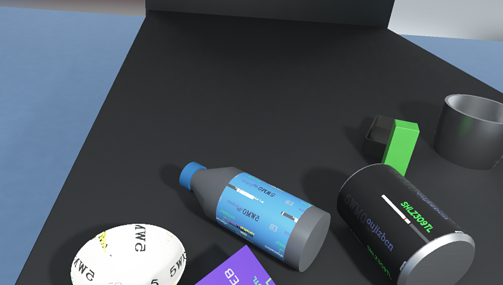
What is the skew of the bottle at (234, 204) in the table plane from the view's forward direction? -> 57 deg
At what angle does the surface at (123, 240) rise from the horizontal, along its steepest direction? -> 60 deg
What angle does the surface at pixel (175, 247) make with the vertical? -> 24 deg
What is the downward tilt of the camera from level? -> 29 deg
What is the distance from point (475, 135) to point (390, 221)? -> 27.2 cm
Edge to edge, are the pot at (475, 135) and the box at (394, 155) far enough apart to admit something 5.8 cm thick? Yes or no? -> yes
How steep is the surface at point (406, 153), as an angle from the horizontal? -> 90 deg
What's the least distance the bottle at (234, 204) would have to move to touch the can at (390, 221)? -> 2.2 cm
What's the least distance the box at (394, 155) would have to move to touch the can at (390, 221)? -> 7.4 cm
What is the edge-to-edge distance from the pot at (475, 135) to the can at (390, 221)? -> 18.2 cm
